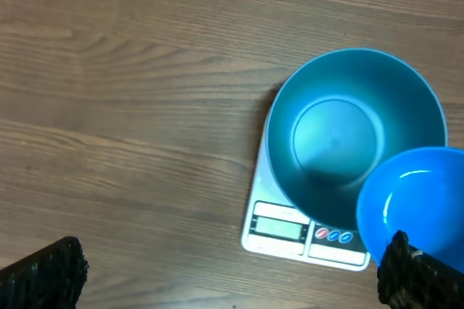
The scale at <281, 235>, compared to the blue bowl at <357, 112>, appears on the left side in the image.
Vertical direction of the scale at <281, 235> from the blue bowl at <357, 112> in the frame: down
